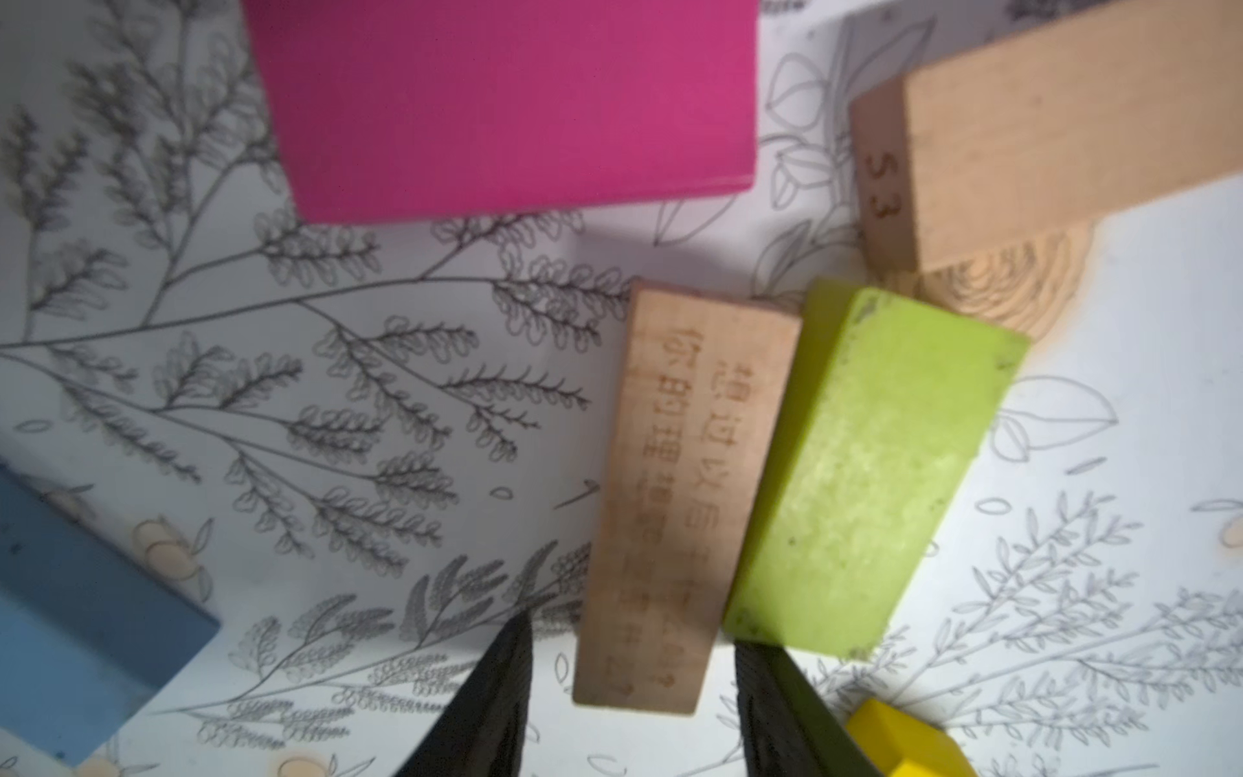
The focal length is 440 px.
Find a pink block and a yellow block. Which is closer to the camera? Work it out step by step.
Pink block: pixel (447, 106), depth ≈ 5.3 cm
Yellow block: pixel (908, 748), depth ≈ 9.5 cm
Depths: 5.3 < 9.5
Closer: pink block
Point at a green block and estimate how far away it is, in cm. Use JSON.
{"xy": [900, 376], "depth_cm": 6.5}
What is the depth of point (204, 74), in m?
0.064
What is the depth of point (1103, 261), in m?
0.076
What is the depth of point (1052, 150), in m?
0.058
